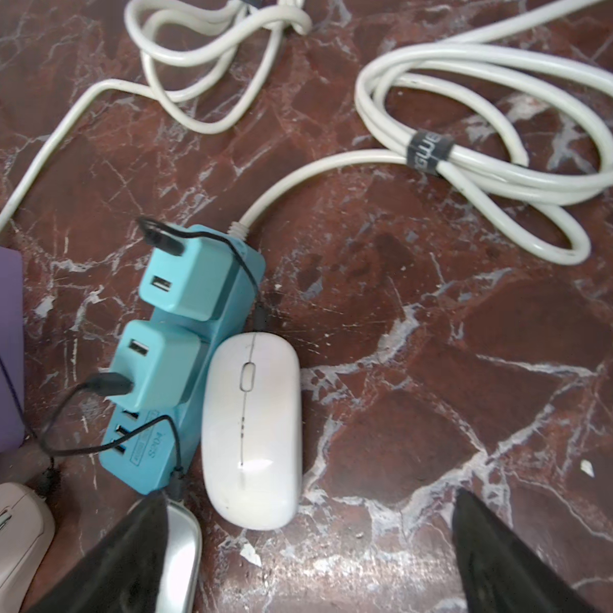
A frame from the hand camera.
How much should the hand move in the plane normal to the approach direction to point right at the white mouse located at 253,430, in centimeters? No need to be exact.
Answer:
You'd move 3 centimeters left and 6 centimeters down.
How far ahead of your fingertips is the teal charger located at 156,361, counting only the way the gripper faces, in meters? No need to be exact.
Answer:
Looks like 0.08 meters.
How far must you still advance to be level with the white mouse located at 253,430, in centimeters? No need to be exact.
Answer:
8 centimeters more.
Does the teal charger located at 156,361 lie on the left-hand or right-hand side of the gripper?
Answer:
Going by the photo, left.
